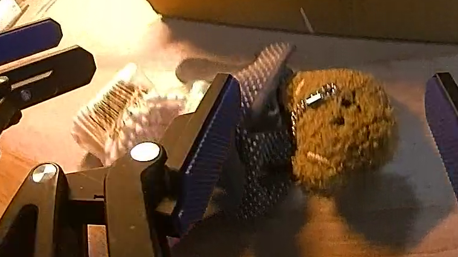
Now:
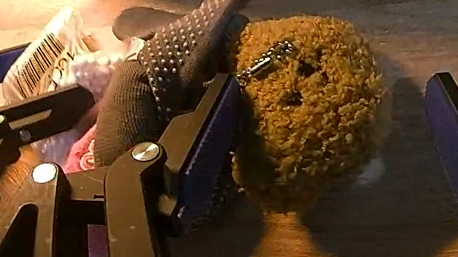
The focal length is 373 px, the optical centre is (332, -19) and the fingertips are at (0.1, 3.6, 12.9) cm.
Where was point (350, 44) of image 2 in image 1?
[374, 88]
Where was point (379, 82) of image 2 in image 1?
[392, 112]
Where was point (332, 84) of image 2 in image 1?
[364, 112]
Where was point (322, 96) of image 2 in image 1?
[358, 119]
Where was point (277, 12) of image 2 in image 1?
[317, 66]
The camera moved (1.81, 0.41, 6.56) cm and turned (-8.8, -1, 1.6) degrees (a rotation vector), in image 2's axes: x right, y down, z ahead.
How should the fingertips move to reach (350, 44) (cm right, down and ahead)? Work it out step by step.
In image 1: (374, 88)
Lens distortion: small
With the camera's turn undone = (374, 88) rotated by (8.8, 1, -1.6) degrees = (381, 27)
Disparity in x = 381 - 350 = 31 px
Pixels from centre = 381 - 332 = 49 px
Depth = (focal length · move right - pixels from centre · move ahead) / disparity = (373 · 1.81 - 49 · 6.56) / 31 = (675.13 - 321.44) / 31 = 353.69 / 31 = 11.4 cm
Right of the camera = (x - centre x) · depth / focal length = (350 - 332) · 11.4 / 373 = 0.6 cm
Down from the camera = (y - centre y) · depth / focal length = (44 - (-19)) · 11.4 / 373 = 1.9 cm
Offset = (right, down, depth) - fingertips = (0.6, 1.9, 11.4) - (0.1, 3.6, 12.9) = (0.5, -1.7, -1.5) cm
Between the fingers? no
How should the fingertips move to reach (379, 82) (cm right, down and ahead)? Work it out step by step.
In image 1: (392, 112)
Lens distortion: too large to triangulate
Depth ≈ 11.3 cm
Right of the camera ≈ 1.5 cm
Down from the camera ≈ 3.2 cm
Offset = (right, down, depth) - fingertips = (1.5, 3.2, 11.3) - (0.1, 3.6, 12.9) = (1.4, -0.4, -1.6) cm
Between the fingers? yes
